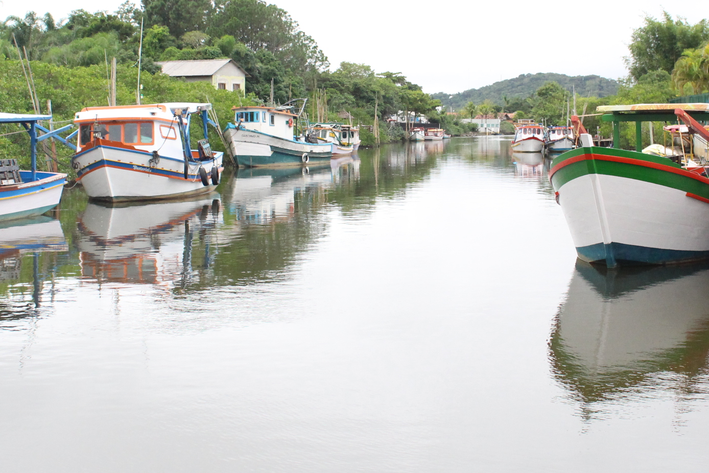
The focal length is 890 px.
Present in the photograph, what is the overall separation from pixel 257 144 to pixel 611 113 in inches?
1194

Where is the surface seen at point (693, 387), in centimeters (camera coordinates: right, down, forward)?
(316, 141, 827)

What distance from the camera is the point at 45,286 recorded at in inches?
517

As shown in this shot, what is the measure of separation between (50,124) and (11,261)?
12.3 m

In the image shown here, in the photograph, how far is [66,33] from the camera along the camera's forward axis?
5514 centimetres

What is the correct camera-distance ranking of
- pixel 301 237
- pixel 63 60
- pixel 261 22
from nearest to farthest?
pixel 301 237 < pixel 63 60 < pixel 261 22

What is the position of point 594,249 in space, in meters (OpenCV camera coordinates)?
(3.92, 0.21, 14.38)

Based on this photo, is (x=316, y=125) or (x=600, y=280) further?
(x=316, y=125)

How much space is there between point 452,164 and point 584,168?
37.1 m

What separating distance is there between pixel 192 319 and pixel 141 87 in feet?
105

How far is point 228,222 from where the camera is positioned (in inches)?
857

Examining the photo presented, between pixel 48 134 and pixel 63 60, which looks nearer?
pixel 48 134

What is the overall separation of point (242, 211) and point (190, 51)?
42.3 m

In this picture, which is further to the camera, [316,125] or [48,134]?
[316,125]

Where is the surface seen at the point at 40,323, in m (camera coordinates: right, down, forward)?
(-3.76, 1.02, 10.87)

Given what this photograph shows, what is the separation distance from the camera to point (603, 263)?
14589mm

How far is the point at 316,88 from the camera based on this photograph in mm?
76040

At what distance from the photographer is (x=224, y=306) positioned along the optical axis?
11866 millimetres

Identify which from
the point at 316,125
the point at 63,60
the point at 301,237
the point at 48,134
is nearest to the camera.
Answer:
the point at 301,237

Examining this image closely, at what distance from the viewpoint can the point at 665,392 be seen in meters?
8.17

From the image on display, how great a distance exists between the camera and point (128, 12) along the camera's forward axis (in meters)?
75.0

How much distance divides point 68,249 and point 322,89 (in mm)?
62128

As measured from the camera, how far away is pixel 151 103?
1309 inches
